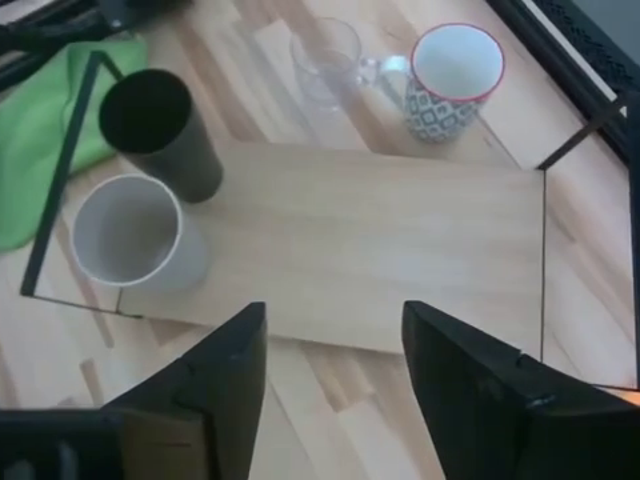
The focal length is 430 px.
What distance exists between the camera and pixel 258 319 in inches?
3.64

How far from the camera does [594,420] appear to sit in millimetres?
49

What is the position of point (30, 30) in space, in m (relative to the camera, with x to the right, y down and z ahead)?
(-0.358, -0.260, 0.509)

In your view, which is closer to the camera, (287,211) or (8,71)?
(287,211)

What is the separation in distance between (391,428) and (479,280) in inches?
6.59

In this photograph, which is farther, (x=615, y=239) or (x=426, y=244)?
(x=615, y=239)

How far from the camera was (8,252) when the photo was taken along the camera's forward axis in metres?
0.488

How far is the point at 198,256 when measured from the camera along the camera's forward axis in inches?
14.85

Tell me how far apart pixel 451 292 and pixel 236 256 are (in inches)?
8.28

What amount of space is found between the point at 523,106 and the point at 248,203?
334 mm

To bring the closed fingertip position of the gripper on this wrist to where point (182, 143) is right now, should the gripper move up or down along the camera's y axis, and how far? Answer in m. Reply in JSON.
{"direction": "up", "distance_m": 0.094}

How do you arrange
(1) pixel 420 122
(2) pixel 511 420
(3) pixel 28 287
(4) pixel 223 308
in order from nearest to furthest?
1. (2) pixel 511 420
2. (3) pixel 28 287
3. (4) pixel 223 308
4. (1) pixel 420 122

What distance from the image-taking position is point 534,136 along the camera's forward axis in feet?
1.635

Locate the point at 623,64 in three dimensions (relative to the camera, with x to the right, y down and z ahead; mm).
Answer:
(552, -320, 819)

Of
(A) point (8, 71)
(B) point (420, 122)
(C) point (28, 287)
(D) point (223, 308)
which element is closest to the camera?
(C) point (28, 287)

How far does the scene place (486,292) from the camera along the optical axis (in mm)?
414

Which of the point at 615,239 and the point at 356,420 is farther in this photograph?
the point at 615,239

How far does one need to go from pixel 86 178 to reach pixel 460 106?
429mm

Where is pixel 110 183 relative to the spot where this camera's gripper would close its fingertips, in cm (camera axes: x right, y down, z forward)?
(-16.5, -6.3, 21.2)

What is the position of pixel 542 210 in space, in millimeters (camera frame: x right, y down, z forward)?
(215, -29, 431)

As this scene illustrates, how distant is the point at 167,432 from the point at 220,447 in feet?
0.074

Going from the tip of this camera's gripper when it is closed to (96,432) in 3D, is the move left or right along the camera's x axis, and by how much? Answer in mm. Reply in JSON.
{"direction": "left", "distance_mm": 22}

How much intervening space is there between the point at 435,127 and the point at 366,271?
0.167 metres

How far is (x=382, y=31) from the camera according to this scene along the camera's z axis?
54.3 centimetres

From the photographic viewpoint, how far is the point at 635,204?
0.288m

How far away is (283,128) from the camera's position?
0.514 meters

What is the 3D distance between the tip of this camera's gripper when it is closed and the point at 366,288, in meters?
0.313
